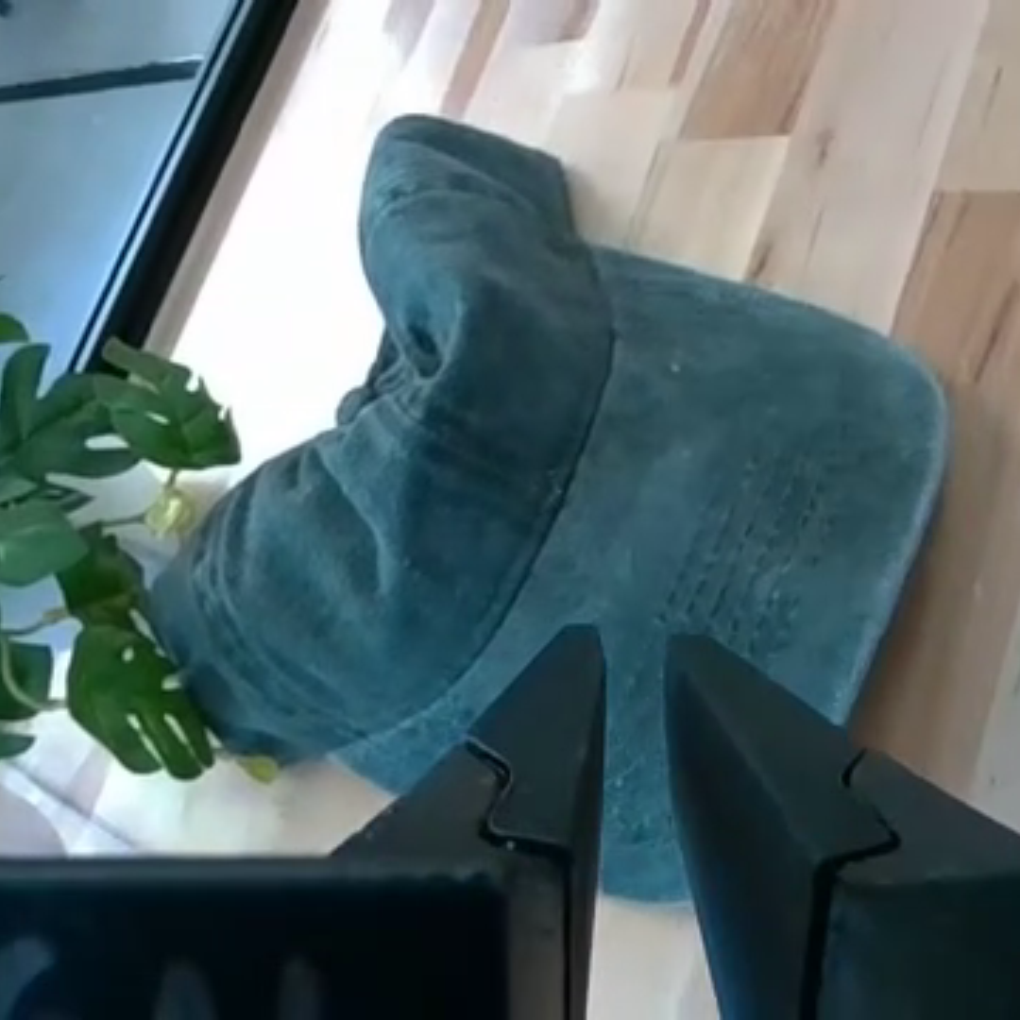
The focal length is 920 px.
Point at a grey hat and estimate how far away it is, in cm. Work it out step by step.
Location: (630, 451)
Edges: (339, 426), (858, 686)
Span in the image = √((858 − 339)² + (686 − 426)²) = 580 px
Real span ≈ 14.1 cm
Distance = focal length × real span ÷ span in the image = 920 × 14.1 ÷ 580 = 22.4 cm
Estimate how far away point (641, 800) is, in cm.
21.5
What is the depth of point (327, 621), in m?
0.24
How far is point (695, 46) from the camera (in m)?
0.31
